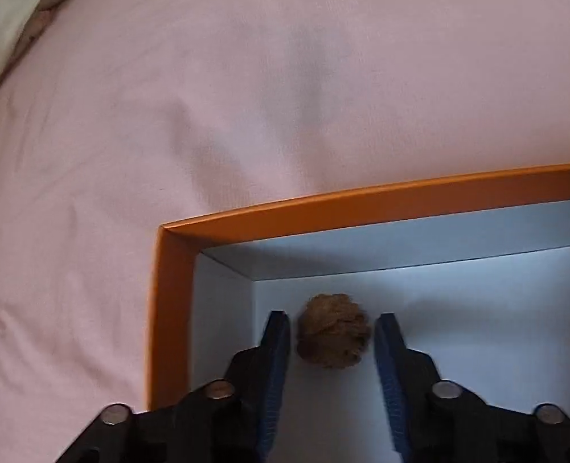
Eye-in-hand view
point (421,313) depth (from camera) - 11.9 cm.
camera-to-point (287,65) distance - 18.0 cm.
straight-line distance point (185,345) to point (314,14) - 19.5 cm.
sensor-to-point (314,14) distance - 18.7 cm.
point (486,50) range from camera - 14.0 cm.
